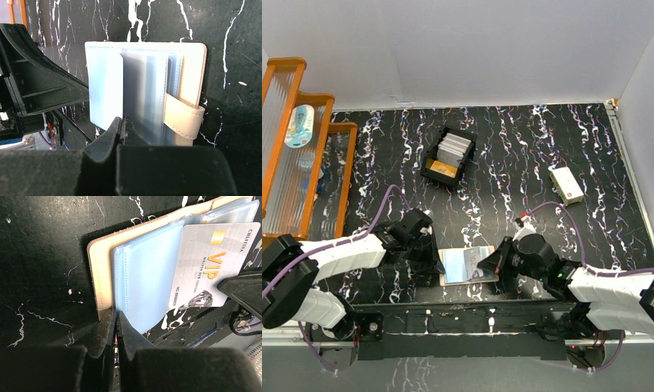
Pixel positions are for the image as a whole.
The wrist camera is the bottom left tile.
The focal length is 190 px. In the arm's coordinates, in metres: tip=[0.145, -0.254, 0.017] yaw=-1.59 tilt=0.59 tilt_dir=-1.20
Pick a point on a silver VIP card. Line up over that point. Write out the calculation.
Silver VIP card: pixel (207, 261)
Where the gripper would land: (112, 308)
Error right in the image: about 0.075 m
Error up in the image: about 0.031 m
Image right, in the arm's axes = (cos(yaw), sin(yaw)) = (cos(-1.59), sin(-1.59)) = (-0.019, -1.000)
Image up, in the arm's axes = (-sin(yaw), cos(yaw)) = (1.000, -0.019)
Move = error right * image right + error up * image up = 0.075 * (-0.019, -1.000) + 0.031 * (1.000, -0.019) = (0.030, -0.076) m
Goal = tip + move = (0.145, -0.254) + (0.030, -0.076) = (0.175, -0.330) m
Distance to move = sqrt(0.030^2 + (-0.076)^2) = 0.082 m
Lined up already (within 0.02 m)? 0.082 >= 0.02, so no
